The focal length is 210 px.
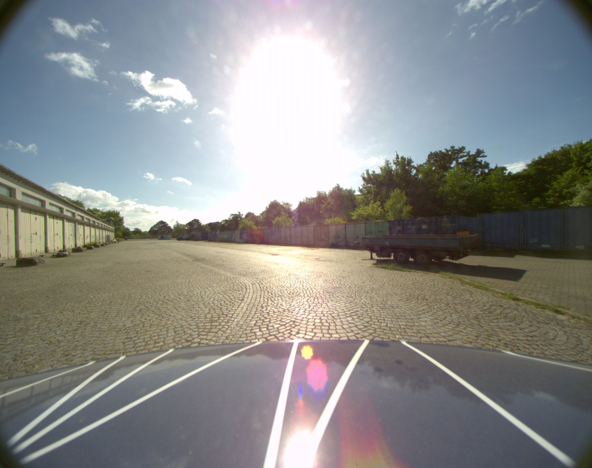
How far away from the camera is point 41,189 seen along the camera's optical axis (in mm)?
16914

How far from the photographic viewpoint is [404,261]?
10359 millimetres

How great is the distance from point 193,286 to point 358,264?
27.3 feet

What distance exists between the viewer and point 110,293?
599 centimetres

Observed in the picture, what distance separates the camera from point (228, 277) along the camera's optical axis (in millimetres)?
8747

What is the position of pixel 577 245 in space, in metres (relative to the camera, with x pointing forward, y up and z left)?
(11.04, -0.51, -14.89)

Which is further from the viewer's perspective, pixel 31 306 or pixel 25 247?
pixel 25 247

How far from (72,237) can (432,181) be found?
53676 millimetres

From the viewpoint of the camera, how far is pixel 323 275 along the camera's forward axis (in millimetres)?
8296

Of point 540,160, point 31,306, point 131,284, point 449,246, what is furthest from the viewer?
point 540,160

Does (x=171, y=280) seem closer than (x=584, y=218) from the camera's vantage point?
Yes

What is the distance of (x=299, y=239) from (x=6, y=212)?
957 inches

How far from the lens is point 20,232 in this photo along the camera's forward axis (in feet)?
47.4

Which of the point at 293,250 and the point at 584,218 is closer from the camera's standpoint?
the point at 584,218

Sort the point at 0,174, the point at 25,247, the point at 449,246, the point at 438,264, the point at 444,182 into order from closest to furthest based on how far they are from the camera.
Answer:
the point at 449,246
the point at 438,264
the point at 0,174
the point at 25,247
the point at 444,182

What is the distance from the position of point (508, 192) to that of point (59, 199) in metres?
57.8

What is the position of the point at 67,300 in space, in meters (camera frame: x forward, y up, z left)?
(5.36, -1.65, 5.92)

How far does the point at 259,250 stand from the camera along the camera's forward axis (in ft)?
74.7

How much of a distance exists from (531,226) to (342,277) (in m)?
13.1

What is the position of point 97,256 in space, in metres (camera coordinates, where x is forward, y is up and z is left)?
(16.68, -1.65, 16.00)

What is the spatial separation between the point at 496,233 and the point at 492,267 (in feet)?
18.8

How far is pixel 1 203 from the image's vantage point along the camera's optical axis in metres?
12.9

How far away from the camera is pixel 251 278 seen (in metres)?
8.34
